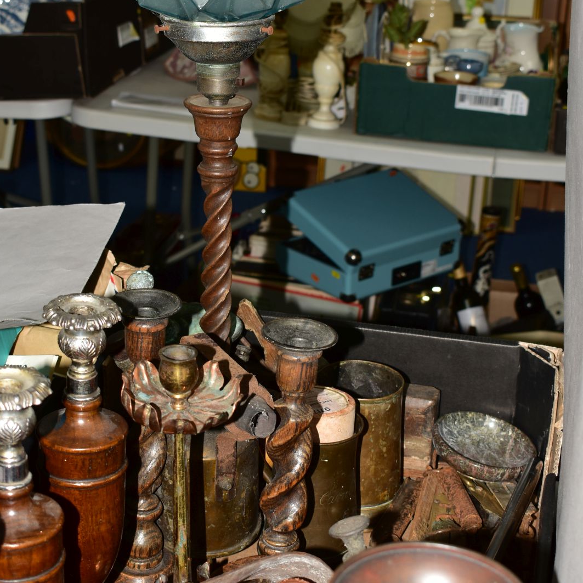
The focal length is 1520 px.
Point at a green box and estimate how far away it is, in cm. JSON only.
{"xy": [441, 113], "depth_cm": 261.8}
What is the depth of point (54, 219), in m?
1.612
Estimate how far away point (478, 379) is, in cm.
168.3
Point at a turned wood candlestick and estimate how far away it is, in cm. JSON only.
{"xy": [86, 486], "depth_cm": 127.4}
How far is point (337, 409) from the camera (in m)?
1.451
